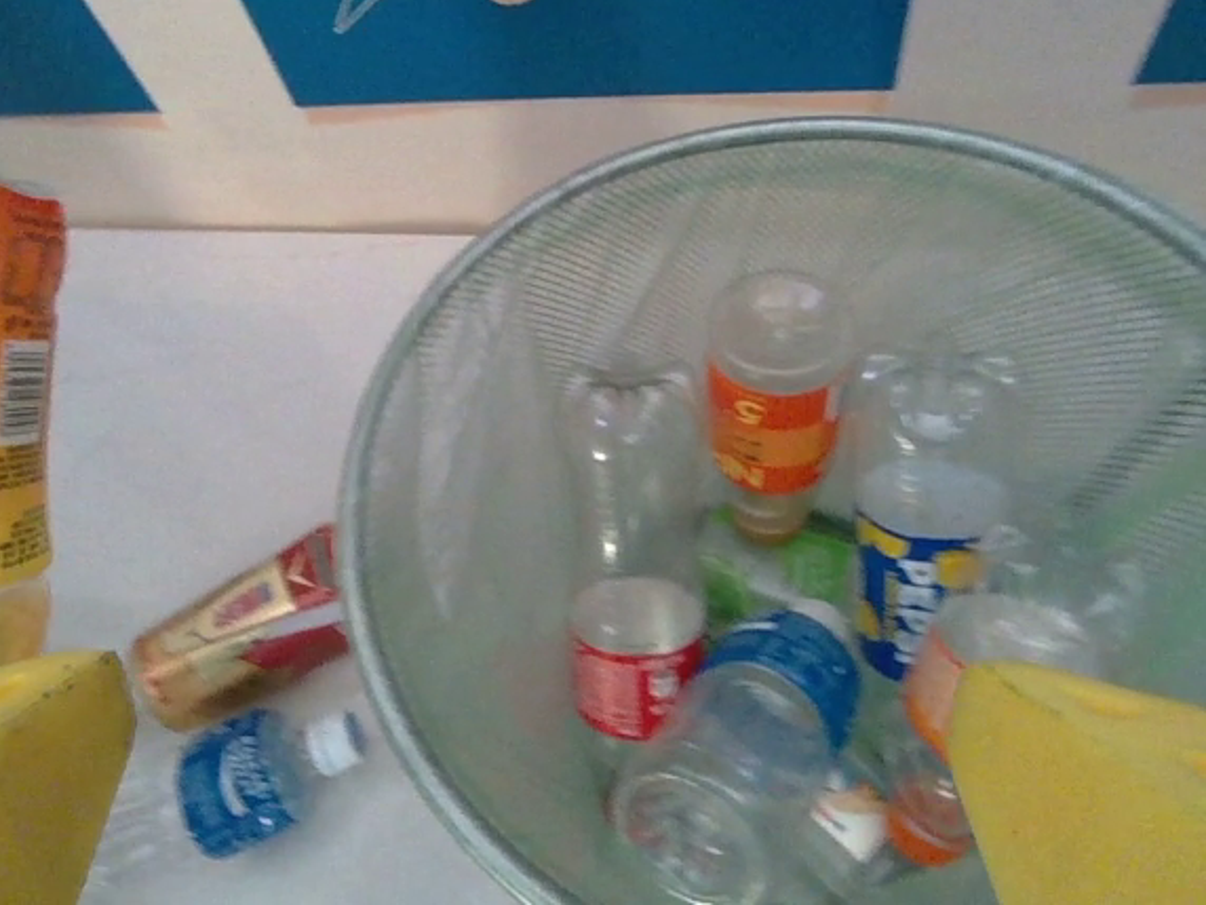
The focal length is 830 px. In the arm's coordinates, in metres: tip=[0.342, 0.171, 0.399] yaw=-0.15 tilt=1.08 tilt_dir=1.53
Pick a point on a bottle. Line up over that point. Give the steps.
Bottle: pixel (781, 340)
Spot straight below the gripper: (670, 881)
Gap right in the image: about 0.061 m
Gap up in the image: about 0.173 m
Image right, in the arm's axes = (cos(yaw), sin(yaw)) = (cos(-0.15), sin(-0.15)) = (0.989, -0.149)
Image up, in the arm's axes = (-sin(yaw), cos(yaw)) = (0.149, 0.989)
Move = gap right * image right + gap up * image up = 0.061 * (0.989, -0.149) + 0.173 * (0.149, 0.989) = (0.086, 0.162) m
Goal = tip + move = (0.342, 0.171) + (0.086, 0.162) = (0.428, 0.333) m
Distance to move = sqrt(0.086^2 + 0.162^2) = 0.183 m
Already lined up (within 0.02 m)? 0.183 >= 0.02, so no
